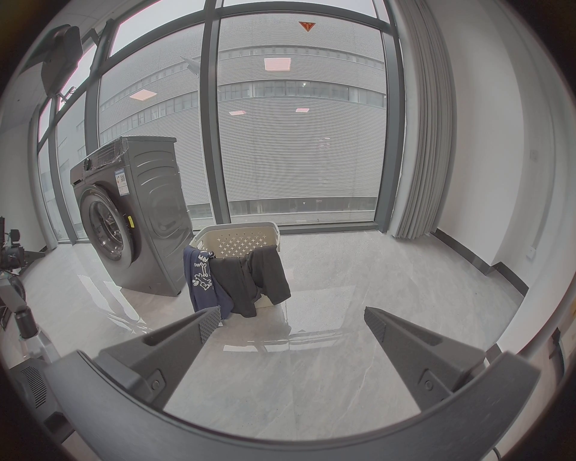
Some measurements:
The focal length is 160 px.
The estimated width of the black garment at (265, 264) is 0.121m.
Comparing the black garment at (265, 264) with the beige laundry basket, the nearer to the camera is the black garment.
